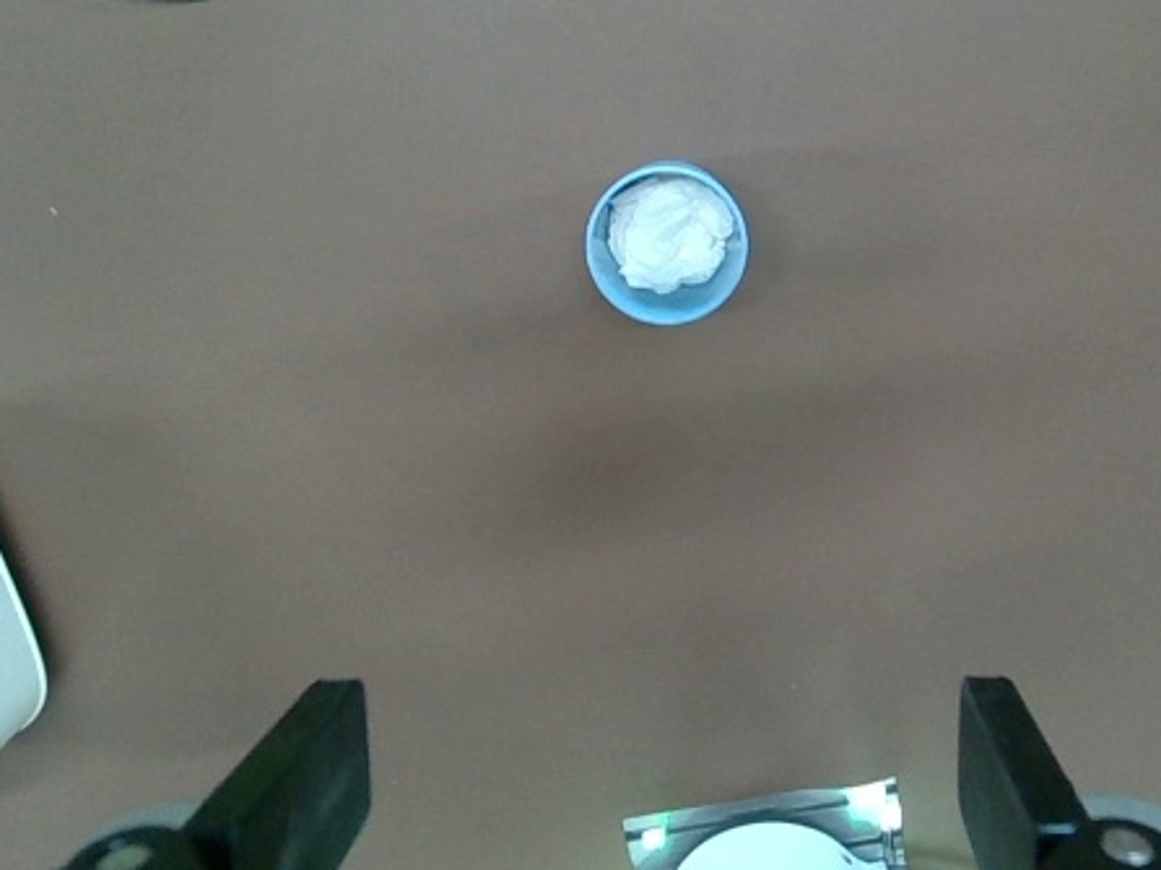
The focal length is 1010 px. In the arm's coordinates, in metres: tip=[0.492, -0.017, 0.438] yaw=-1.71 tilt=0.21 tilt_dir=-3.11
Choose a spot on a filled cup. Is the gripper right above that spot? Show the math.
Filled cup: at (666, 240)
Going straight down, the gripper lands at: (682, 225)
Offset right in the picture ≈ -0.008 m
Offset up in the picture ≈ -0.008 m
Picture right, in the arm's axes = (cos(yaw), sin(yaw)) = (cos(-1.71), sin(-1.71)) = (-0.139, -0.990)
Picture up, in the arm's axes = (-sin(yaw), cos(yaw)) = (0.990, -0.139)
Move = offset right × picture right + offset up × picture up = -0.008 × (-0.139, -0.990) + (-0.008) × (0.990, -0.139) = (-0.007, 0.009) m
New position = tip + move = (0.492, -0.017) + (-0.007, 0.009) = (0.485, -0.008) m
Length of the move = √((-0.007)² + 0.009²) = 0.011 m
Lined up (within 0.02 m)? 0.011 < 0.02, so yes
